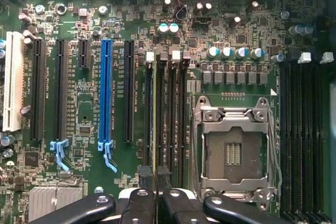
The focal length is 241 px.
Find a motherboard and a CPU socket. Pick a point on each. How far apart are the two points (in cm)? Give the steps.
Motherboard: pixel (89, 23), depth ~ 22.2 cm
CPU socket: pixel (234, 145), depth ~ 21.6 cm
Offset across the image ~ 17.3 cm
Depth offset = 22.2 - 21.6 = 0.6 cm
Distance = sqrt(offset across the image**2 + depth offset**2) = sqrt(17.3**2 + 0.6**2) = 17.3 cm
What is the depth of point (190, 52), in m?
0.221
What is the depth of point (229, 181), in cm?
21.2
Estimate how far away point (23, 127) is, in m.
0.217
